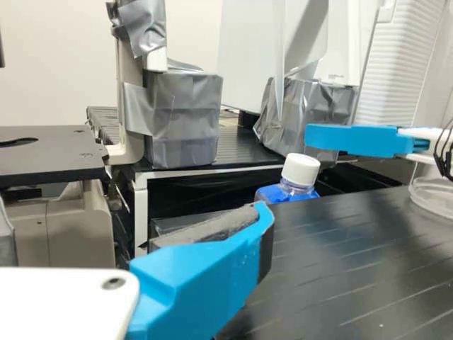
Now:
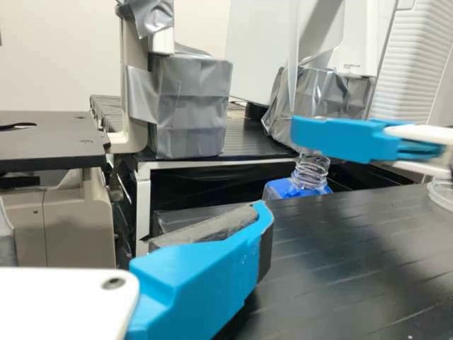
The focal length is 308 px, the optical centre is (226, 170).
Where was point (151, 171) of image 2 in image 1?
[148, 180]
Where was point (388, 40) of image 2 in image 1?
[369, 50]
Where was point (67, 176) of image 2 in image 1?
[68, 187]
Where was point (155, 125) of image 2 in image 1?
[150, 137]
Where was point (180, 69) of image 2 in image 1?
[173, 85]
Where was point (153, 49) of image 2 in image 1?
[148, 67]
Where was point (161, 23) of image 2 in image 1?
[154, 43]
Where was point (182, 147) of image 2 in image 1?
[177, 157]
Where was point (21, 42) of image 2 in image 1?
[18, 56]
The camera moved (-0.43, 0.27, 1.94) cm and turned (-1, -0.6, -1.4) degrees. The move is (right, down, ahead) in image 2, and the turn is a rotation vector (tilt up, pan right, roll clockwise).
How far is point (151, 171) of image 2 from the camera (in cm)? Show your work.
Match in image 1: (148, 180)
Lens distortion: small
With the camera's turn undone = (148, 180) rotated by (1, 0.6, 1.4) degrees = (151, 173)
Shift in y = 173 − 171 = 2 px, too small to triangulate
Estimated depth ≈ 35.4 cm
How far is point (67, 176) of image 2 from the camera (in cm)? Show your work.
Match in image 1: (68, 187)
Lens distortion: small
With the camera's turn undone = (68, 187) rotated by (1, 0.6, 1.4) degrees = (72, 178)
Shift in x = 72 − 67 = 5 px, too small to triangulate
Estimated depth ≈ 34.8 cm
